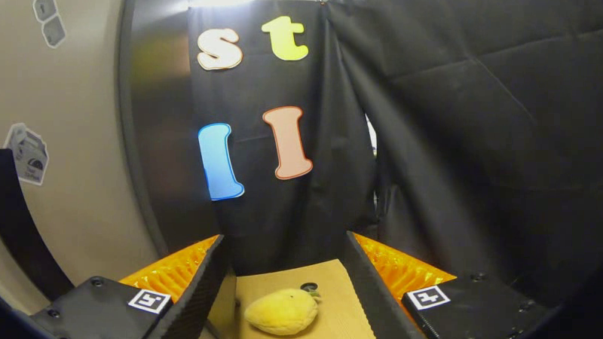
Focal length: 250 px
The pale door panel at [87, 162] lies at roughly 17.3 cm from the camera.
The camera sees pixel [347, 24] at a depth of 86.5 cm.
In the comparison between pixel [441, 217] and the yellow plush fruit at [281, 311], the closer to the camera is the yellow plush fruit at [281, 311].
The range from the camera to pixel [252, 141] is 86.8 cm.
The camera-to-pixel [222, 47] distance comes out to 82.5 cm.
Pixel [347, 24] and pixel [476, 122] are 74.7 cm apart.
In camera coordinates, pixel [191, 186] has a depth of 44.4 cm.
